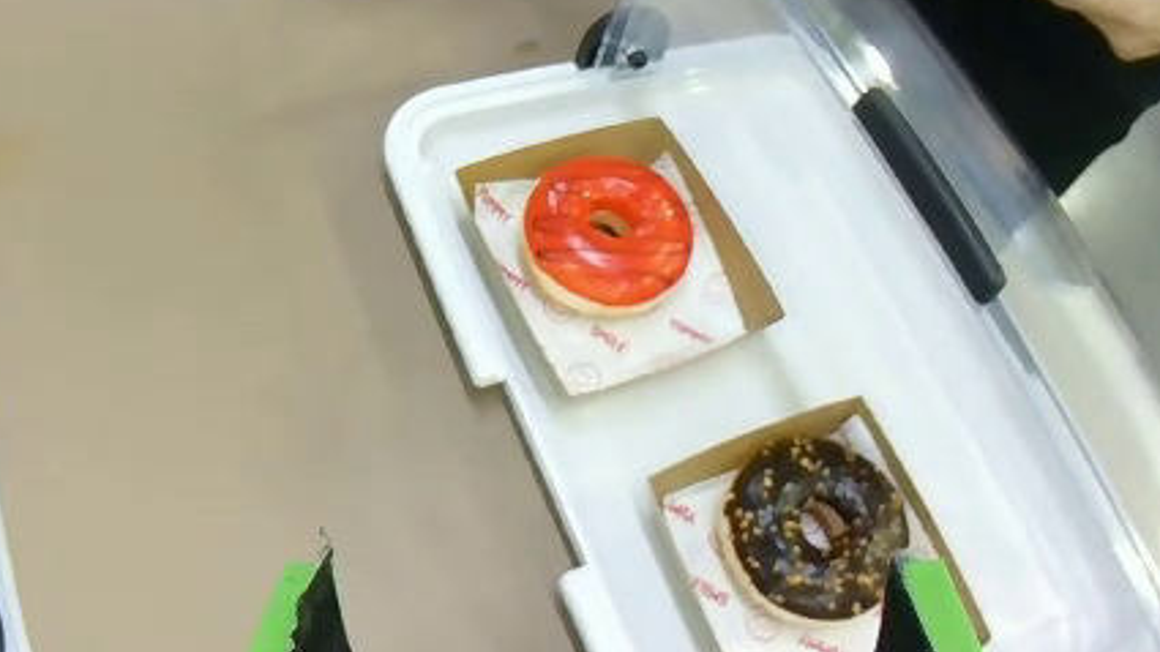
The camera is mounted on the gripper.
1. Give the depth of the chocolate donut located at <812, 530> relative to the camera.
Approximately 448 mm.
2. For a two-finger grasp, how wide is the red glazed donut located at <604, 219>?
I'd put it at 89 mm.
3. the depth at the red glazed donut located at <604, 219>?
The camera is 512 mm from the red glazed donut located at <604, 219>.
